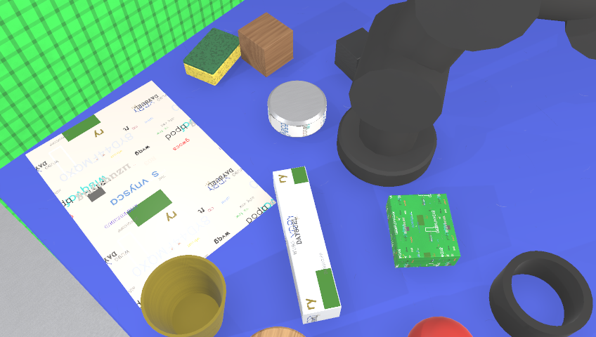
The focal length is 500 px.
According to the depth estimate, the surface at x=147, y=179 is 0.681 m from the camera.
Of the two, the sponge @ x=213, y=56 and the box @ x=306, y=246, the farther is the sponge.
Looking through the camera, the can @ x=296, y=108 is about 0.704 m away.
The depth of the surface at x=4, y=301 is 1.409 m.
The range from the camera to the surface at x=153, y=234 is 0.635 m.
